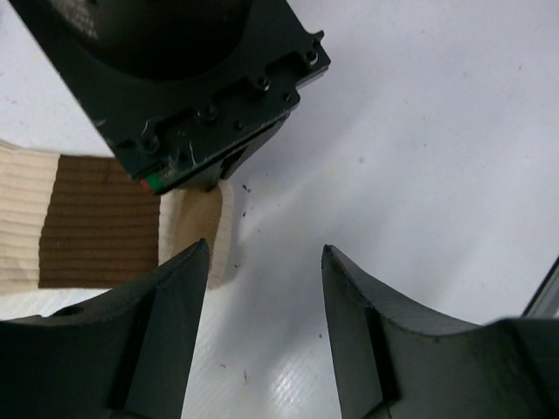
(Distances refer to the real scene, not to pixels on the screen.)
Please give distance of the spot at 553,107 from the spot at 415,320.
Approx. 24.9 centimetres.
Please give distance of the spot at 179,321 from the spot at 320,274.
Approx. 11.1 centimetres.
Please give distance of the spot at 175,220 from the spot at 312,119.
Approx. 10.6 centimetres.
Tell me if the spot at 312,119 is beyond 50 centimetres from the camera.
No.
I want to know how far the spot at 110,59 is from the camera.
Approx. 9.2 centimetres.
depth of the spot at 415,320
Approx. 7.1 centimetres.
